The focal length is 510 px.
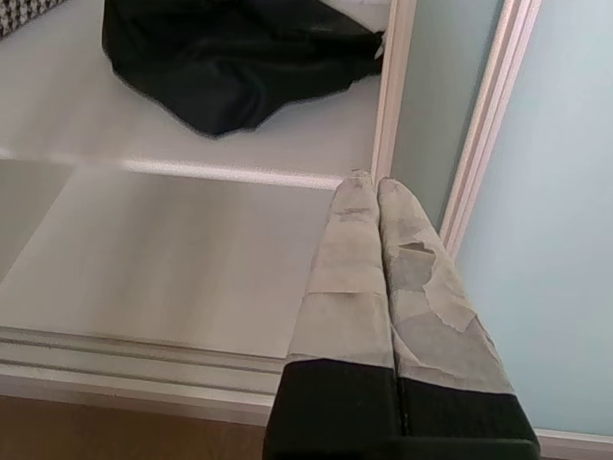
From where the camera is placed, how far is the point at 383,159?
48.1cm

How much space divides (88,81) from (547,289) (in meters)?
0.682

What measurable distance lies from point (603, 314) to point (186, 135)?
564mm

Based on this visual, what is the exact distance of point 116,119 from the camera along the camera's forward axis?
0.681 meters

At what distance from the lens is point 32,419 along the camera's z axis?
37.20 inches

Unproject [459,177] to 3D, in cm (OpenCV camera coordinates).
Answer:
(14.6, -5.1, 48.1)

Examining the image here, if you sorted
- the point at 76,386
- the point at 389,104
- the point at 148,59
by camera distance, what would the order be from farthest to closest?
the point at 76,386
the point at 148,59
the point at 389,104

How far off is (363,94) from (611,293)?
40.2 cm

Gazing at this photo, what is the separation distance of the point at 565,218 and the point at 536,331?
0.593 feet

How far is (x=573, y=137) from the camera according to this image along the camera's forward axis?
1.494 ft

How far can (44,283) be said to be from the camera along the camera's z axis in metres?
1.063

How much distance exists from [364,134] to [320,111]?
0.075m

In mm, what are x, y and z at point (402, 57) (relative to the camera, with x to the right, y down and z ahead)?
(79, -143, 414)

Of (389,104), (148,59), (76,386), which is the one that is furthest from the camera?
(76,386)

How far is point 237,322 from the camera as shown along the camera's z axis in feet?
3.307

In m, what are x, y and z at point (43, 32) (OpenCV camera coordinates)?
(-0.432, -0.325, 0.834)

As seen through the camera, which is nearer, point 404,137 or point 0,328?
point 404,137

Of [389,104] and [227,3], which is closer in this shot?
[389,104]

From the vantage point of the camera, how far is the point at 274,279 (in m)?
1.079

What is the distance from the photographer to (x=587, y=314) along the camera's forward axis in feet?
1.985

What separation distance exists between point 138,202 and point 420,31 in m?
0.967

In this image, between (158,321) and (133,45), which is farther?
(158,321)

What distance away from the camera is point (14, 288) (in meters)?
1.050
